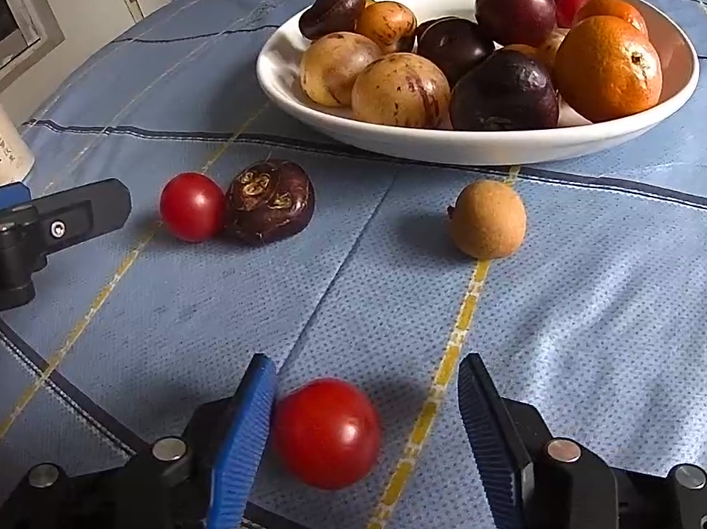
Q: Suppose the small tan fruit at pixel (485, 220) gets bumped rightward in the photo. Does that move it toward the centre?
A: no
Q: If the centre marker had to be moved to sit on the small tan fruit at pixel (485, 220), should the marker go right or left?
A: right
